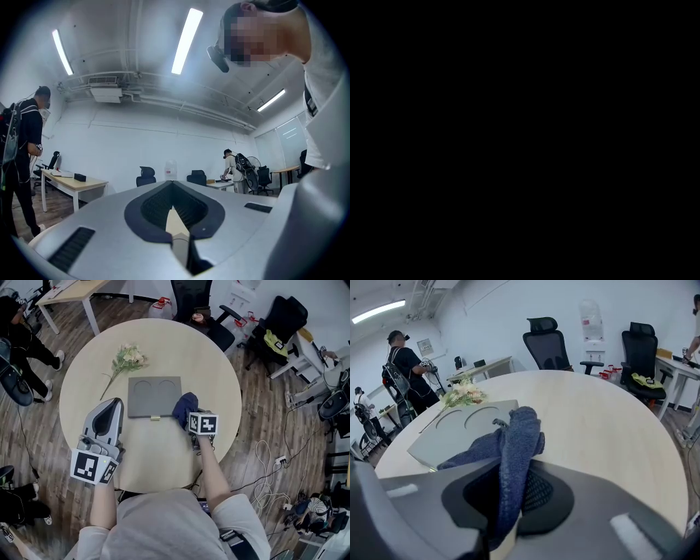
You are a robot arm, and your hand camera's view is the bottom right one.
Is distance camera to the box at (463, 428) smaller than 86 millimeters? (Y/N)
N
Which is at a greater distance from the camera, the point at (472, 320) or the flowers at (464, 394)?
The point at (472, 320), it's more distant.
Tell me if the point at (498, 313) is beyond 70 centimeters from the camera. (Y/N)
Y
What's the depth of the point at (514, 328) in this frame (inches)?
Estimated at 54.2 inches.
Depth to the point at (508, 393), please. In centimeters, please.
It's 39.7 centimeters away.
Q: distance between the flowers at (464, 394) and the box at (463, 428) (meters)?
Roughly 0.212 meters.
